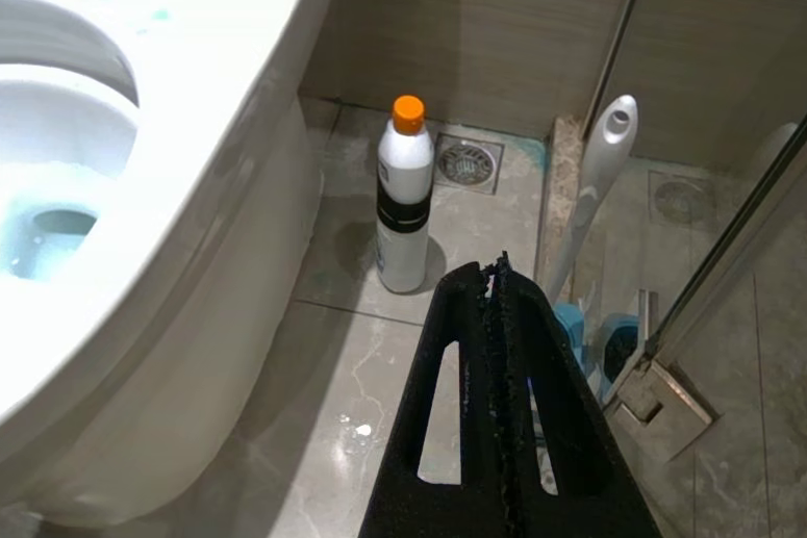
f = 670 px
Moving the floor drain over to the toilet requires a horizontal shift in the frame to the left.
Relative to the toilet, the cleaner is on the right in the image.
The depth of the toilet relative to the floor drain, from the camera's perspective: closer.
